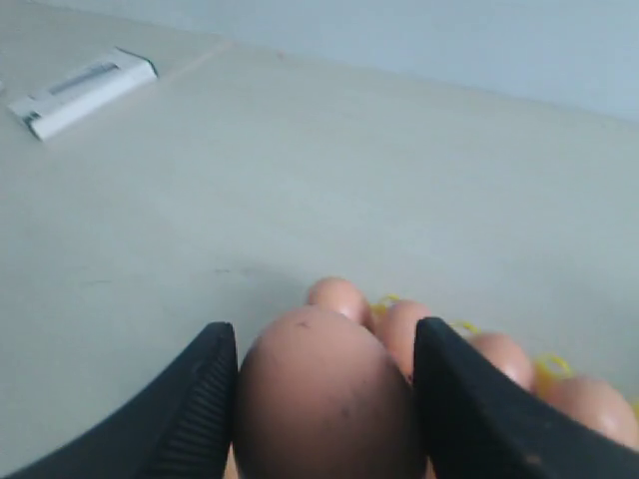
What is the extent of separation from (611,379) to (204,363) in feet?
0.990

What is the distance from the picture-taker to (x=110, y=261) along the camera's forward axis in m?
0.475

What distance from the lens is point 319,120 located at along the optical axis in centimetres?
58.9

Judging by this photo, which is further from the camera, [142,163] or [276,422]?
[142,163]

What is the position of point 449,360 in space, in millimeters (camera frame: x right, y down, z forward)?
(25, 27, 94)

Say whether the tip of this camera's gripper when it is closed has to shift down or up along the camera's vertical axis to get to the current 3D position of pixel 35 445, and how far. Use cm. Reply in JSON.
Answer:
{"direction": "down", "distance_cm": 12.5}

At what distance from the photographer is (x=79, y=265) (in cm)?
47.9

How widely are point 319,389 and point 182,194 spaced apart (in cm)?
46.4

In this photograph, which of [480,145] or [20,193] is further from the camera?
[20,193]

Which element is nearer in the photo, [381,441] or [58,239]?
[381,441]

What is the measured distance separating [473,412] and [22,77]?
99.2cm

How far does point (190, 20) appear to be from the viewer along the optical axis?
857 mm

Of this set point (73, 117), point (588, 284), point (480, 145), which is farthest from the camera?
point (73, 117)

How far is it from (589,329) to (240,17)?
656 millimetres

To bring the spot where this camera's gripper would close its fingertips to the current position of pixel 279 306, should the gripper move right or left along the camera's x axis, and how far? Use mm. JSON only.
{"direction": "left", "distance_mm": 33}

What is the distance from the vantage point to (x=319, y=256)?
1.402 ft

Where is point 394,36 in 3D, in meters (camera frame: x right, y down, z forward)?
(0.093, -0.222, 0.599)

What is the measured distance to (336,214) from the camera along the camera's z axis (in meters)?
0.463

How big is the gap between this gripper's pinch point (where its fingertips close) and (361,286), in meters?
0.277

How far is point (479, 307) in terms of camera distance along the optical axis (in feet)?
1.182

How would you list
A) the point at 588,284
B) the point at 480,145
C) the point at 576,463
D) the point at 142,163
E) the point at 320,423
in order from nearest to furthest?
the point at 576,463, the point at 320,423, the point at 588,284, the point at 480,145, the point at 142,163

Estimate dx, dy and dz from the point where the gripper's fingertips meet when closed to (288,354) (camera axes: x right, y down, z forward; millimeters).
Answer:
(-8, -5, -16)

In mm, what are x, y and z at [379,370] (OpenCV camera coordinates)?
(13, 32, 103)

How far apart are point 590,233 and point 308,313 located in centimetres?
35.1

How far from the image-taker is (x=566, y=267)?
372mm

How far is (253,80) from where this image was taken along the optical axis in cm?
69.8

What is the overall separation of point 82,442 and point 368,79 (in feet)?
2.009
